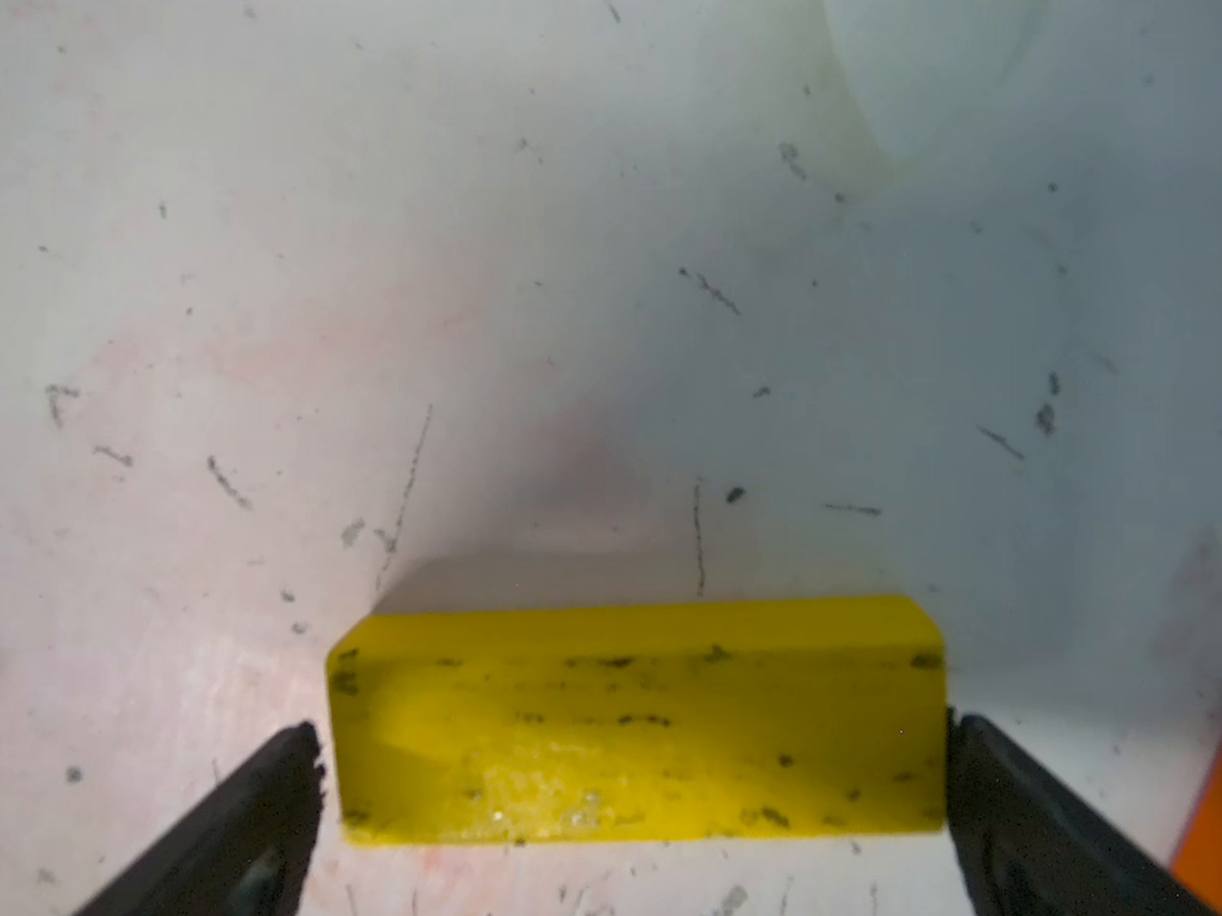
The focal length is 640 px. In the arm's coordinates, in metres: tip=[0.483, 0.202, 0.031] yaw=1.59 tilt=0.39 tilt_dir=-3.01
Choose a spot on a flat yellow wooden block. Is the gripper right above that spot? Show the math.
Flat yellow wooden block: pixel (629, 681)
Spot straight below the gripper: (618, 750)
Gap right in the picture ≈ 0.002 m
Gap up in the picture ≈ 0.012 m
Picture right, in the arm's axes = (cos(yaw), sin(yaw)) = (cos(1.59), sin(1.59)) = (-0.019, 1.000)
Picture up, in the arm's axes = (-sin(yaw), cos(yaw)) = (-1.000, -0.019)
Move = gap right × picture right + gap up × picture up = 0.002 × (-0.019, 1.000) + 0.012 × (-1.000, -0.019) = (-0.012, 0.002) m
New position = tip + move = (0.483, 0.202) + (-0.012, 0.002) = (0.471, 0.204) m
Distance to move = √((-0.012)² + 0.002²) = 0.012 m
Lined up (within 0.02 m)? 0.012 < 0.02, so yes
